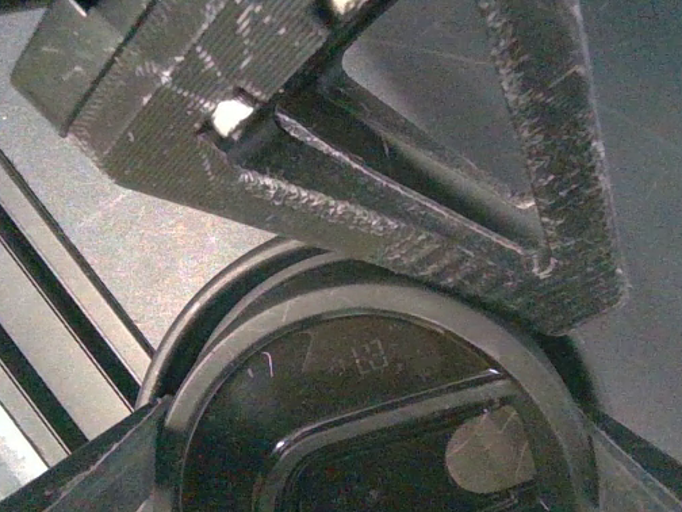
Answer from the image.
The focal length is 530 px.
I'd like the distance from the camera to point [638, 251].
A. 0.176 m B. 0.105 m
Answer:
A. 0.176 m
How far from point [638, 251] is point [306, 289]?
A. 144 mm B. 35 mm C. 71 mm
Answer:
A. 144 mm
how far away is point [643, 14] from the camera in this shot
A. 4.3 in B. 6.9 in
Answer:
B. 6.9 in
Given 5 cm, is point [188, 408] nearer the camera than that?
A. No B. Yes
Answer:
A. No
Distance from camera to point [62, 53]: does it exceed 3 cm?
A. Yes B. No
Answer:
A. Yes
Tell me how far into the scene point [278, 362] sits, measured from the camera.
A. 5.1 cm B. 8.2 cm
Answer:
B. 8.2 cm
